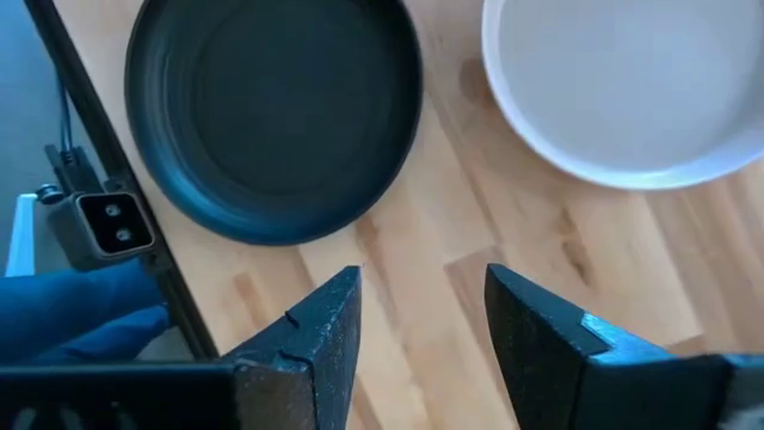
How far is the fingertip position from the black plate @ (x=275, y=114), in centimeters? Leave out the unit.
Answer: 19.8
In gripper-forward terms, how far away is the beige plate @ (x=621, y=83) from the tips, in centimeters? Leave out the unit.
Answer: 14.9
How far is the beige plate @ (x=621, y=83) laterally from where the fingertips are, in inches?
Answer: right by 5.1
